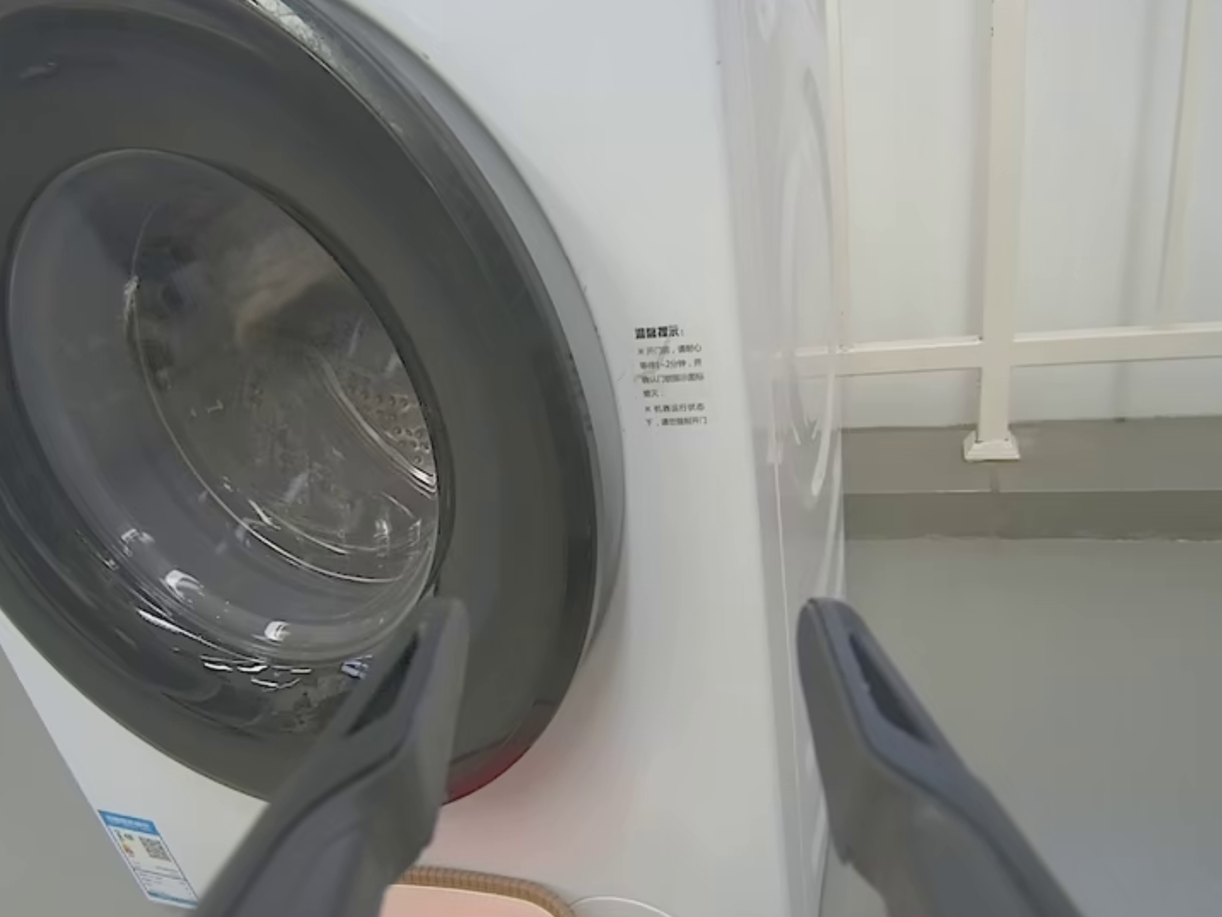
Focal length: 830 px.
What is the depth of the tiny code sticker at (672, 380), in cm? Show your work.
Actual size ~ 4.4 cm
Opposite edges: (669, 323), (675, 427)
Size in pixels = sqrt((675 - 669)**2 + (427 - 323)**2) = 104 px
Distance from the camera = focal length * actual size / size in pixels = 830 * 4.4 / 104 = 35.1 cm
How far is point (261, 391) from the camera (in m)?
0.462
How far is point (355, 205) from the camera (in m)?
0.331
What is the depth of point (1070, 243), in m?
0.962
